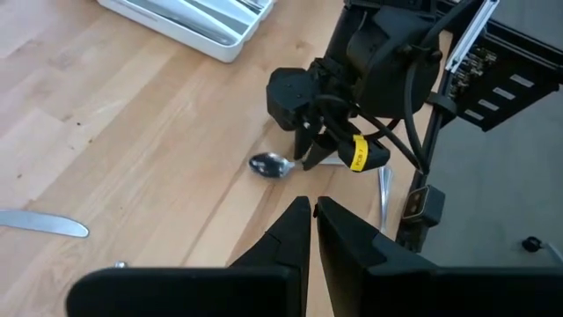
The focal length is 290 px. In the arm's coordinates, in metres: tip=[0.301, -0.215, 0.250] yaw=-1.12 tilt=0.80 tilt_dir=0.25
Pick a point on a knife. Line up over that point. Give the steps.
Knife: pixel (22, 219)
Spot straight below the gripper: (250, 265)
Gap right in the image ≈ -0.262 m
Gap up in the image ≈ 0.046 m
Image right, in the arm's axes = (cos(yaw), sin(yaw)) = (cos(-1.12), sin(-1.12)) = (0.436, -0.900)
Image up, in the arm's axes = (-sin(yaw), cos(yaw)) = (0.900, 0.436)
Move = gap right * image right + gap up * image up = -0.262 * (0.436, -0.900) + 0.046 * (0.900, 0.436) = (-0.073, 0.256) m
New position = tip + move = (0.301, -0.215) + (-0.073, 0.256) = (0.228, 0.041) m
Distance to move = sqrt((-0.073)^2 + 0.256^2) = 0.266 m
Lined up already (within 0.02 m)? 0.266 >= 0.02, so no
